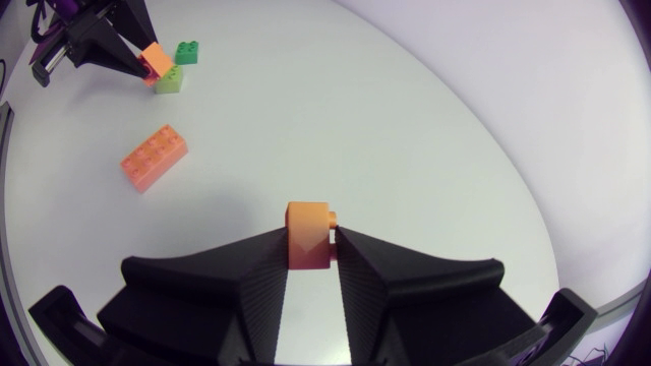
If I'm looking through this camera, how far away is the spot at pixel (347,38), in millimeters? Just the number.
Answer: 433
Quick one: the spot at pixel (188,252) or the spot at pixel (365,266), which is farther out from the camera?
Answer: spot at pixel (188,252)
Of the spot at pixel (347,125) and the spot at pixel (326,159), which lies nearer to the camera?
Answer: spot at pixel (326,159)
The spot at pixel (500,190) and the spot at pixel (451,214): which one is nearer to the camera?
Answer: spot at pixel (451,214)
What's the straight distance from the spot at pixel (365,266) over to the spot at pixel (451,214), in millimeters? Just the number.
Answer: 267
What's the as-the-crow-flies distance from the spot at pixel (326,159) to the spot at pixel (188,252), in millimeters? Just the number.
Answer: 165
